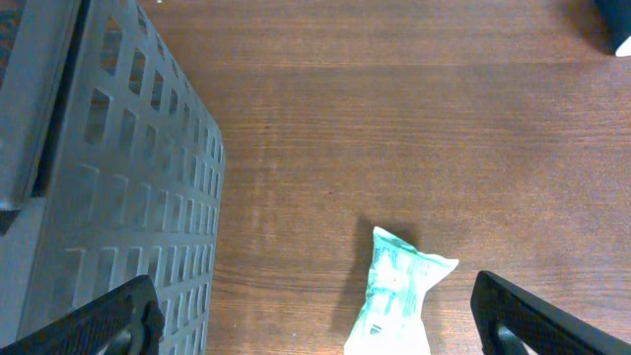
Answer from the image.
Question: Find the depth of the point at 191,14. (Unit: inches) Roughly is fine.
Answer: ~17 inches

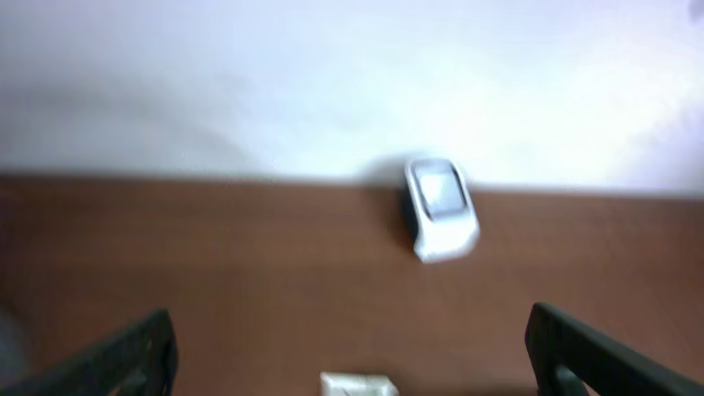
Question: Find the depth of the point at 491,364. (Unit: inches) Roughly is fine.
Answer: ~18 inches

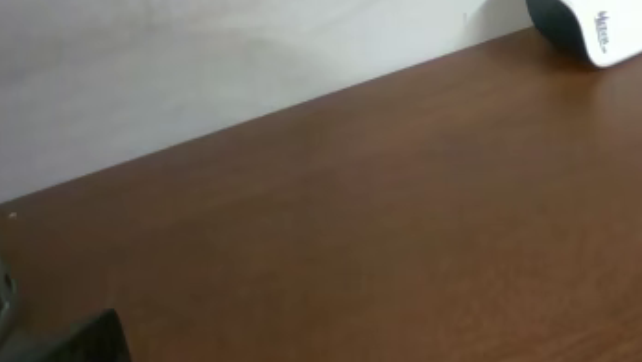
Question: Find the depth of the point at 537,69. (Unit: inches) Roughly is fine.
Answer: ~21 inches

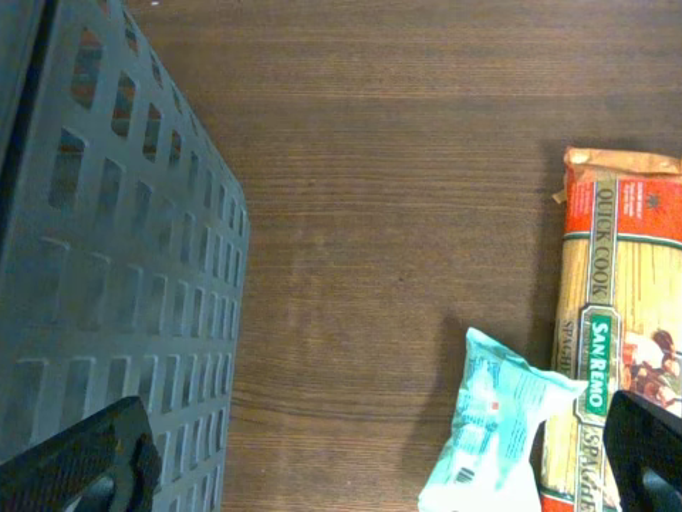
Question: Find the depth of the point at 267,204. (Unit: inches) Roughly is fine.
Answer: ~16 inches

